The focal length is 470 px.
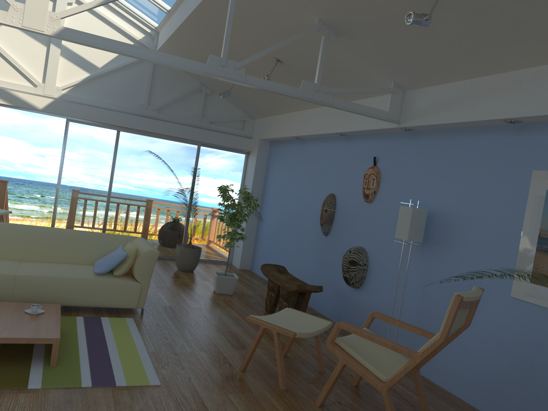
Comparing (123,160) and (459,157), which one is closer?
(459,157)

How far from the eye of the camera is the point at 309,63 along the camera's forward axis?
5084 millimetres

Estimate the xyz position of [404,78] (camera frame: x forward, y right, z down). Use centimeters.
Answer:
(437, 120, -117)

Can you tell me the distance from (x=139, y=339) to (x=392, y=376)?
2081mm

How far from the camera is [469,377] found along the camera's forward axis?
12.3 feet

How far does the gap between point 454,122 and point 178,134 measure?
15.7 ft

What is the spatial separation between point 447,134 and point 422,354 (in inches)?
87.2

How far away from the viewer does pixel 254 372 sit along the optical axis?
3.66m

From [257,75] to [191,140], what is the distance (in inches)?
80.8

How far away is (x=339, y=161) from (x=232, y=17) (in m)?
2.56

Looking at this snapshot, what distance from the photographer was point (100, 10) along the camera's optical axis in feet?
23.3

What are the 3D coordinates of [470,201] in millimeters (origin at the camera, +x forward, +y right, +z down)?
(3953, 1634, -33)

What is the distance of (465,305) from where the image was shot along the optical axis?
2852mm

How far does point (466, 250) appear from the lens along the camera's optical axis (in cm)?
392

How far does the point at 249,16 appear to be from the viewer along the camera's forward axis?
478 centimetres

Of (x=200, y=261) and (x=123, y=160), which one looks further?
(x=200, y=261)

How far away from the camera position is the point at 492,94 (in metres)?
3.63

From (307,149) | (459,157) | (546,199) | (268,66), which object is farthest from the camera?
(307,149)

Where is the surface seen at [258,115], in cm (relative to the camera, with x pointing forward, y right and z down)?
(786, -25, -149)

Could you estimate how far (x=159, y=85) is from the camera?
24.7 ft

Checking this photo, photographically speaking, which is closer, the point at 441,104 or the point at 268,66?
the point at 441,104

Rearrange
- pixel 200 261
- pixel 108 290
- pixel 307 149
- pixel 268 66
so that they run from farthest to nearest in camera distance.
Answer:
pixel 200 261 → pixel 307 149 → pixel 268 66 → pixel 108 290

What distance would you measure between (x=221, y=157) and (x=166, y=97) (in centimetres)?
132
